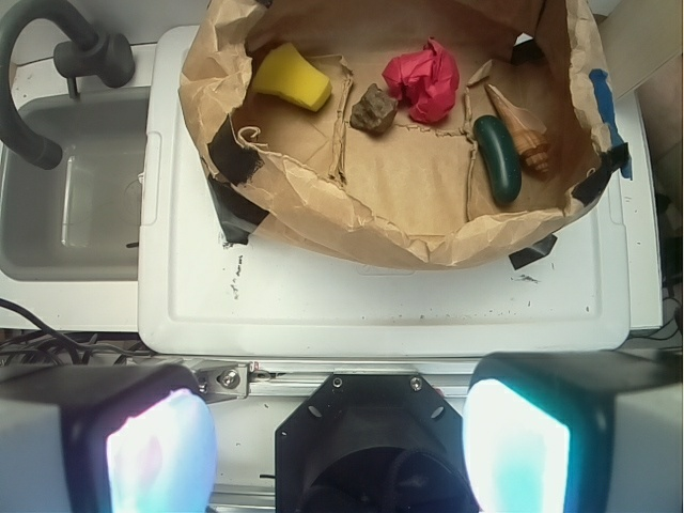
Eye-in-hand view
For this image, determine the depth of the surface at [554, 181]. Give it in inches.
It's roughly 10.4 inches from the lens.
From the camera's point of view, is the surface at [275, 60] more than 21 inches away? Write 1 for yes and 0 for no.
0
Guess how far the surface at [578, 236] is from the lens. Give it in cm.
28.1 centimeters from the camera.
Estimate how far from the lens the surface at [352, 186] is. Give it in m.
Somewhere near 0.285 meters.
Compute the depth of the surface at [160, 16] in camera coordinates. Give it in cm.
Around 29.7 centimeters.
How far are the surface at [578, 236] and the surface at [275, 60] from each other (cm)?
approx 28.3 centimeters
